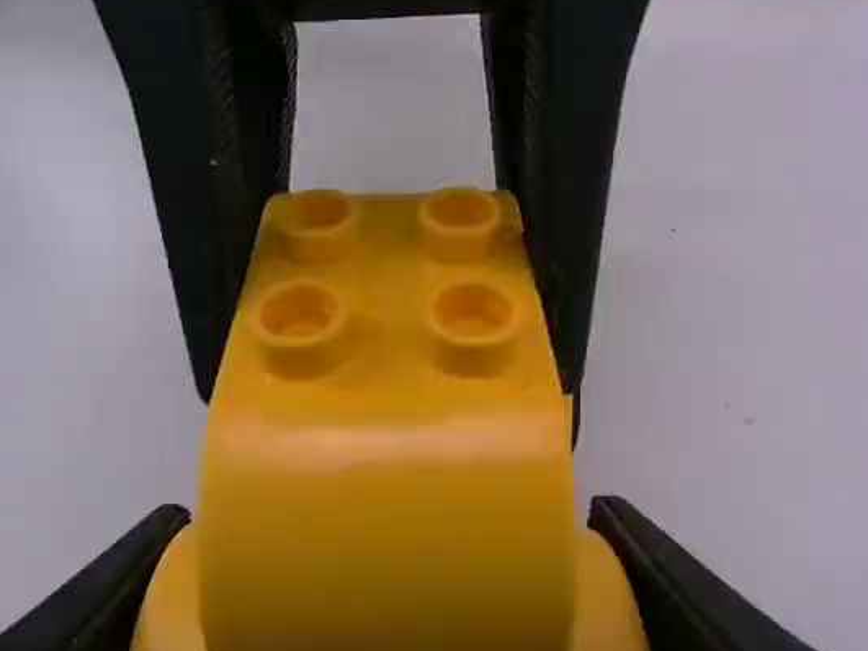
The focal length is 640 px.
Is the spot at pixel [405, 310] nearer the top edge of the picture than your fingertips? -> yes
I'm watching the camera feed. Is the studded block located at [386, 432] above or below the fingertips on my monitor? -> above
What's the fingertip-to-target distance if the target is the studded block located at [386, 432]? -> 1.7 in
